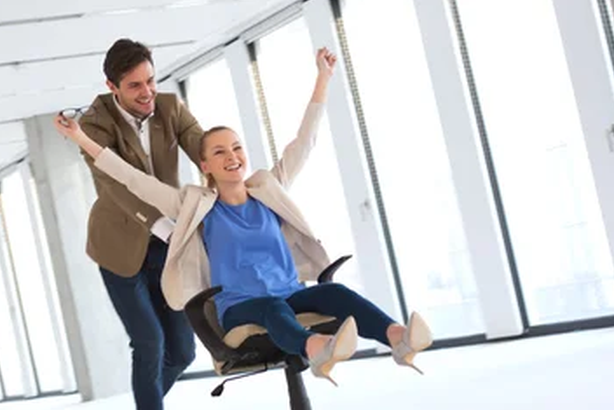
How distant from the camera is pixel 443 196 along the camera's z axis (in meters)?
8.66

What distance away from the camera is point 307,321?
3856 millimetres

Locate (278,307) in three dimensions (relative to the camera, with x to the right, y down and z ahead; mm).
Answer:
(-87, 310, 3685)

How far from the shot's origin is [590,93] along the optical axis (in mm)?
7139

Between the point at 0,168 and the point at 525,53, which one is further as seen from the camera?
the point at 0,168

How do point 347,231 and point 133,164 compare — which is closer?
point 133,164

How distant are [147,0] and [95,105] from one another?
4.07 m

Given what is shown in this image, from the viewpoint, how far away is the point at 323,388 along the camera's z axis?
7237 mm

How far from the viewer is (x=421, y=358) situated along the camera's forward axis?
8.13 m

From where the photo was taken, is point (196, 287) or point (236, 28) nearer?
point (196, 287)

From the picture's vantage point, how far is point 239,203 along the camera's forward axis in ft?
13.2

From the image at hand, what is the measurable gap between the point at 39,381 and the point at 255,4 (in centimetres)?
743

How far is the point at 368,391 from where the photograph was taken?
6512mm

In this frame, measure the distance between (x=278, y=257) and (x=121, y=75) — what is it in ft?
2.82

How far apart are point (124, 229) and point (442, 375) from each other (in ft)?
8.38

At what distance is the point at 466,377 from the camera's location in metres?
6.07

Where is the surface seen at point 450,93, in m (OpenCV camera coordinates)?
(0.95, -0.74, 8.15)

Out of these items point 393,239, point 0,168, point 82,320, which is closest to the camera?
point 393,239

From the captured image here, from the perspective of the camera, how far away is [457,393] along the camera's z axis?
5.39 m

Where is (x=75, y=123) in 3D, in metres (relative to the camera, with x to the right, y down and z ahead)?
(-0.74, -0.26, 3.89)

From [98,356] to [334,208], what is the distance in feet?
10.3

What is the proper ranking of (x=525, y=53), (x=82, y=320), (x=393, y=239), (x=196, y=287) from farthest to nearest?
1. (x=82, y=320)
2. (x=393, y=239)
3. (x=525, y=53)
4. (x=196, y=287)

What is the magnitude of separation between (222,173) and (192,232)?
0.22m
